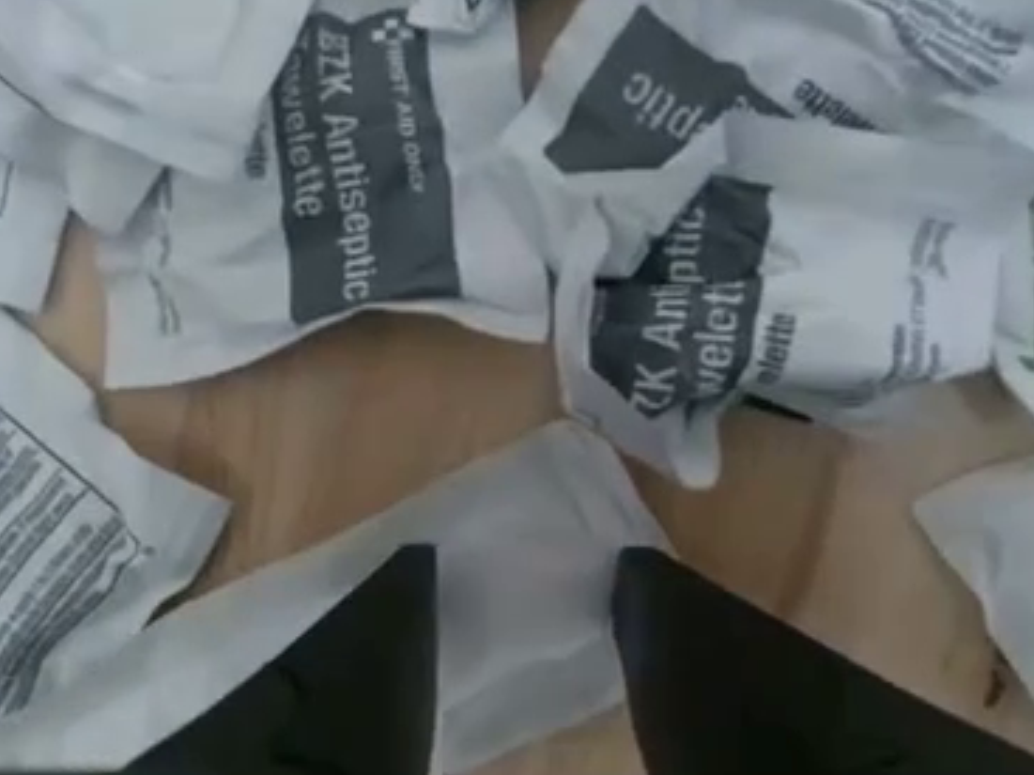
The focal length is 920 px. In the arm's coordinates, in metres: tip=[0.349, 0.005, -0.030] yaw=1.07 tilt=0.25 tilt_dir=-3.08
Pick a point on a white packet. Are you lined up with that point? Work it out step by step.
White packet: pixel (471, 593)
Going straight down, the gripper lands at: (532, 580)
Offset right in the image ≈ -0.006 m
Offset up in the image ≈ 0.004 m
Image right, in the arm's axes = (cos(yaw), sin(yaw)) = (cos(1.07), sin(1.07)) = (0.480, 0.877)
Image up, in the arm's axes = (-sin(yaw), cos(yaw)) = (-0.877, 0.480)
Move = offset right × image right + offset up × image up = -0.006 × (0.480, 0.877) + 0.004 × (-0.877, 0.480) = (-0.006, -0.003) m
Target = tip + move = (0.349, 0.005) + (-0.006, -0.003) = (0.343, 0.002) m
Distance to move = √((-0.006)² + (-0.003)²) = 0.007 m
Lined up (within 0.02 m)? 0.007 < 0.02, so yes
